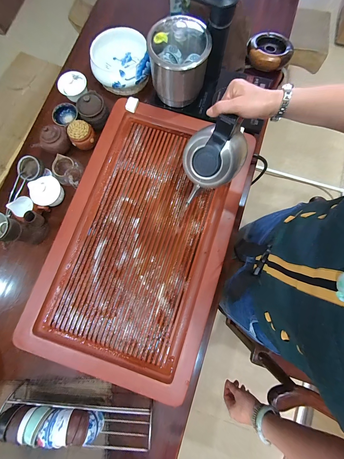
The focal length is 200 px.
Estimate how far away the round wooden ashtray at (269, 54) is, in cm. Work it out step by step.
Endpoints: (246, 51), (293, 51)
True size ≈ 16.6 cm
Apparent size = 293 - 246 = 47 px
Distance = focal length · true size / apparent size = 200 · 16.6 / 47 = 70.6 cm
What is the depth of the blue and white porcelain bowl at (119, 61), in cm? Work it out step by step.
Endpoints: (119, 27), (119, 95)
True size ≈ 23.6 cm
Apparent size = 95 - 27 = 68 px
Distance = focal length · true size / apparent size = 200 · 23.6 / 68 = 69.4 cm
